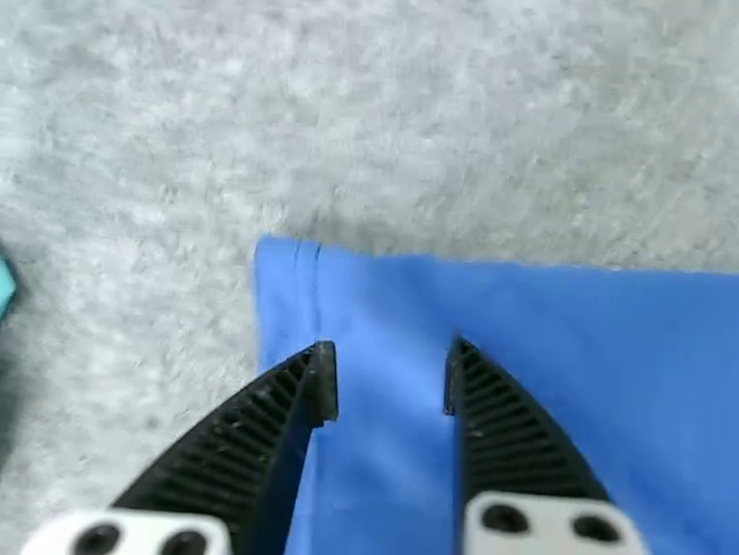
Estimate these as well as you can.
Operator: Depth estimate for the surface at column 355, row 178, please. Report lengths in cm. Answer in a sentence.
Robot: The z-distance from the camera to the surface at column 355, row 178 is 16 cm.
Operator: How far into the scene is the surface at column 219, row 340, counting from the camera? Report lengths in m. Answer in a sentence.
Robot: The z-distance from the camera to the surface at column 219, row 340 is 0.17 m.
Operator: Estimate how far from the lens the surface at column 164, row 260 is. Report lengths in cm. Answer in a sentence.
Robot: Seen from the camera, the surface at column 164, row 260 lies at a depth of 17 cm.
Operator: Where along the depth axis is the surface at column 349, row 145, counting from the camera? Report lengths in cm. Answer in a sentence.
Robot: From the lens, the surface at column 349, row 145 is about 16 cm away.
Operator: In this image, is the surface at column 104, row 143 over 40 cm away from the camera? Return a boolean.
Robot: False
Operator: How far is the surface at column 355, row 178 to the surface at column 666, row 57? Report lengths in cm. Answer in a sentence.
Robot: The vector from the surface at column 355, row 178 to the surface at column 666, row 57 has a length of 10 cm.
